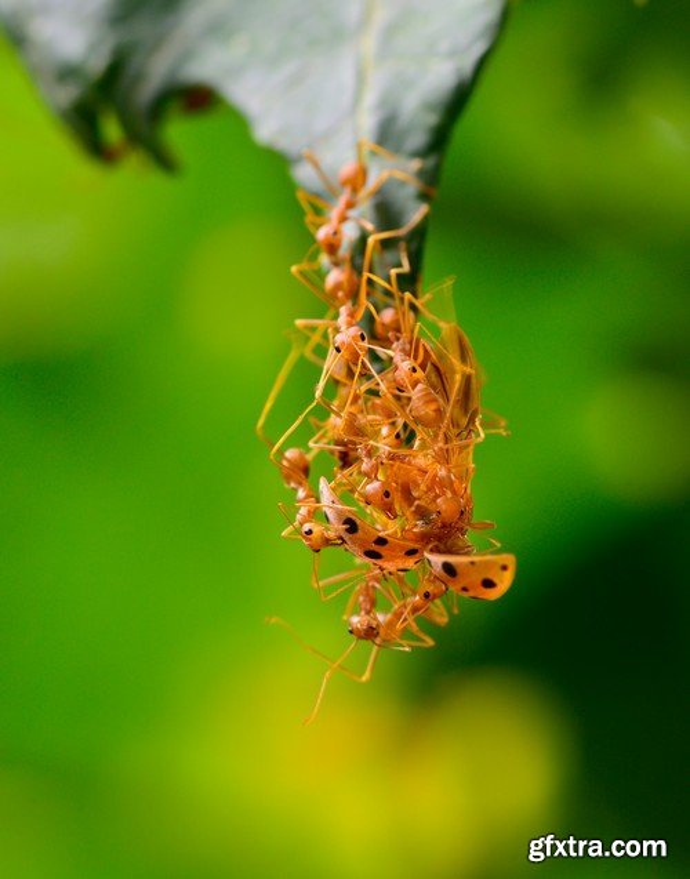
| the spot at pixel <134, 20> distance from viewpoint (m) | 0.110 |
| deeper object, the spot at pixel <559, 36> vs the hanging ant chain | spot at pixel <559, 36> |
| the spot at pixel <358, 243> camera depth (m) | 0.097 |
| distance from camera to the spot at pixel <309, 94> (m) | 0.099 |
